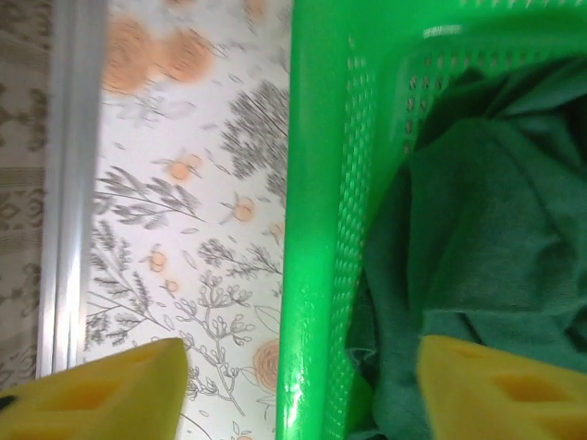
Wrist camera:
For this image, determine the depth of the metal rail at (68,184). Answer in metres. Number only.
0.248
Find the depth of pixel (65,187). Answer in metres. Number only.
0.250
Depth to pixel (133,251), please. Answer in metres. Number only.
0.240
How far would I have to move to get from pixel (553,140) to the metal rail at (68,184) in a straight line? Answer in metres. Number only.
0.280
